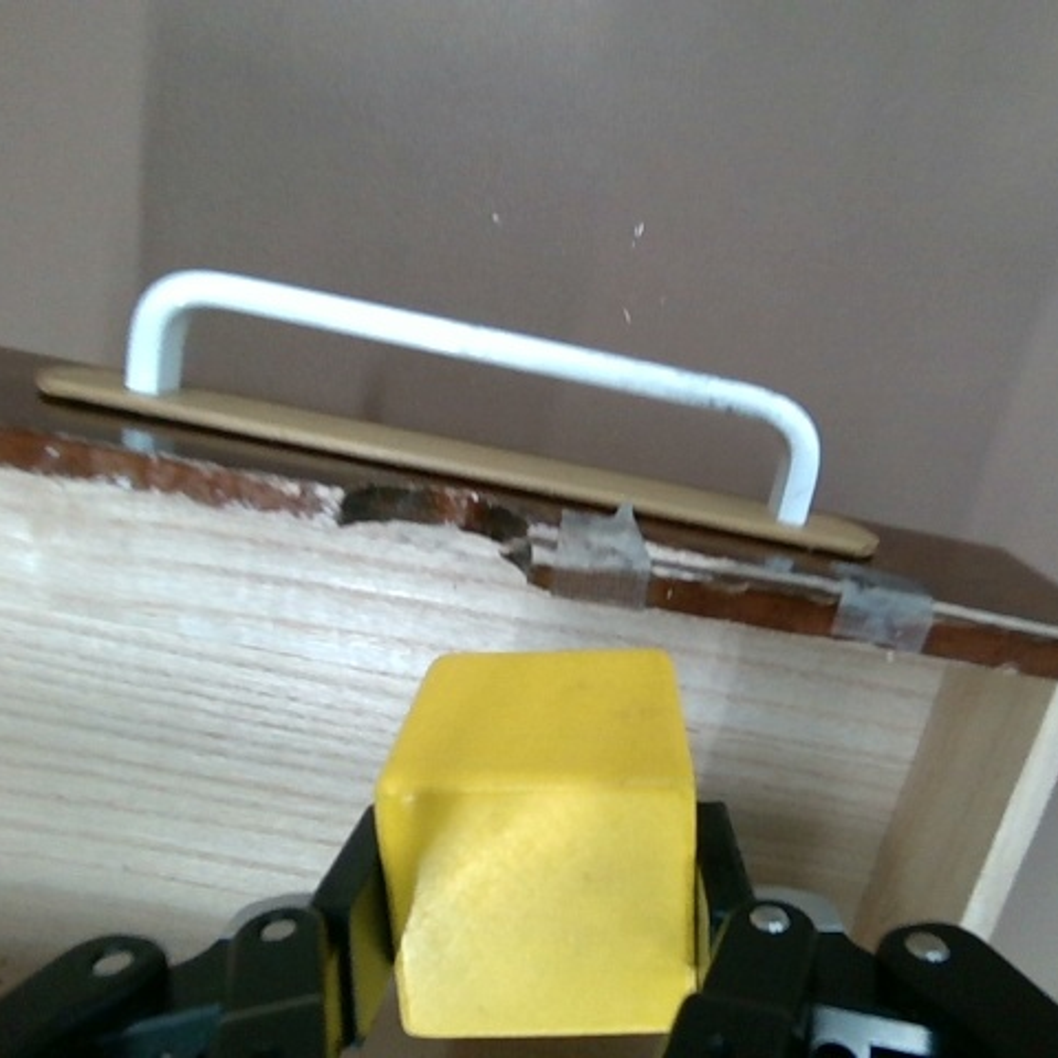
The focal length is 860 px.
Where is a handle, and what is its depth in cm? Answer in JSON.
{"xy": [479, 351], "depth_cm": 19.5}
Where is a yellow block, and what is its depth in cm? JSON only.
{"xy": [538, 838], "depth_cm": 13.7}
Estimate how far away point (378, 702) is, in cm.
25.9
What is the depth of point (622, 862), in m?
0.138
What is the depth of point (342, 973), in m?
0.119
